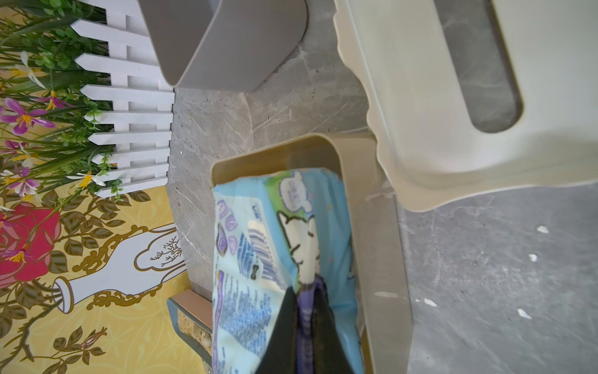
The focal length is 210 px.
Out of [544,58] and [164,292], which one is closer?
[544,58]

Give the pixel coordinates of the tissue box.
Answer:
(379, 259)

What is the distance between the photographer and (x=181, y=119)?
14.71 inches

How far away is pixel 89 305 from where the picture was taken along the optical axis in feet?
1.374

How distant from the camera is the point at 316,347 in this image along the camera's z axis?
2.48 inches

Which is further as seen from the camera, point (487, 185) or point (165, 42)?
point (165, 42)

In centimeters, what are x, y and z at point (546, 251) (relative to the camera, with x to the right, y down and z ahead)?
(14.9, 4.0, 12.6)

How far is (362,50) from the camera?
0.166 m

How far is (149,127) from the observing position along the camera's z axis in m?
0.379

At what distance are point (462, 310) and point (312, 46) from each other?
0.240 metres

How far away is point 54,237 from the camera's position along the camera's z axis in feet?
1.274

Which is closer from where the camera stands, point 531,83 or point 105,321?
point 531,83

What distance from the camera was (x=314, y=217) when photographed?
8.4 centimetres

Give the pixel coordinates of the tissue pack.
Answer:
(252, 246)

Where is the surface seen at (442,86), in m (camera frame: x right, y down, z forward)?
(0.095, -0.059, 0.139)

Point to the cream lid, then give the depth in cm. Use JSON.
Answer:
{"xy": [404, 98], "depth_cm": 15.4}

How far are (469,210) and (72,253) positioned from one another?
0.629 metres

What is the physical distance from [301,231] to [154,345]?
25.24 inches

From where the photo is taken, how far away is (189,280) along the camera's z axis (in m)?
0.556

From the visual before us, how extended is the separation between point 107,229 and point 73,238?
1.95 inches
